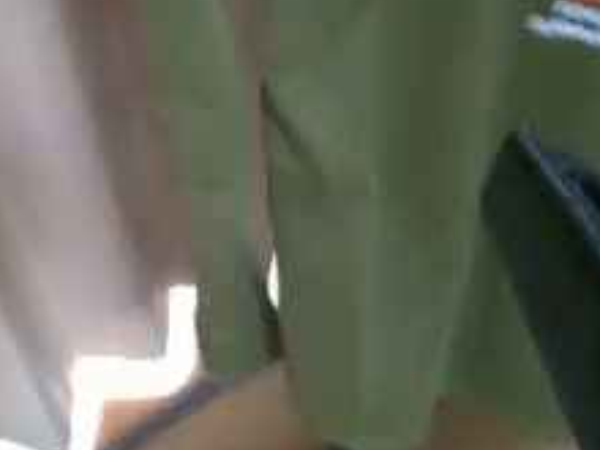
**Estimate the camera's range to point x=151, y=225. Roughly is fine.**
39 inches

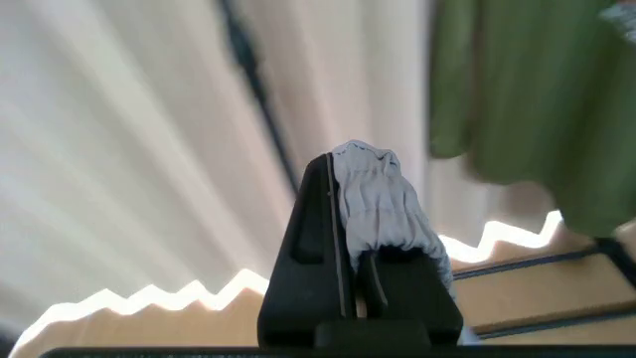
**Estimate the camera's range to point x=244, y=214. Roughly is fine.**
32 inches

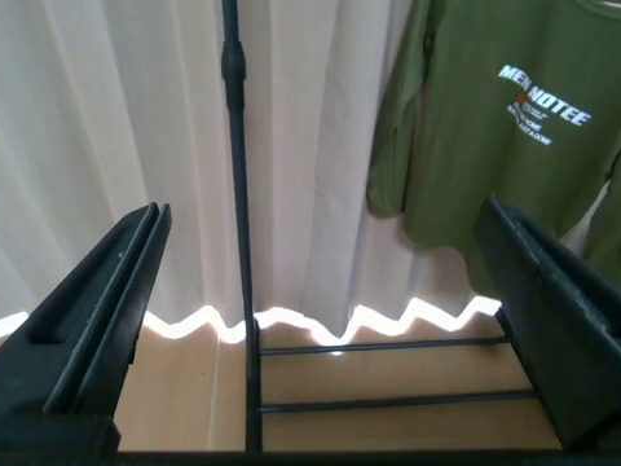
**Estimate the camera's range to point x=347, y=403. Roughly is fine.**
42 inches

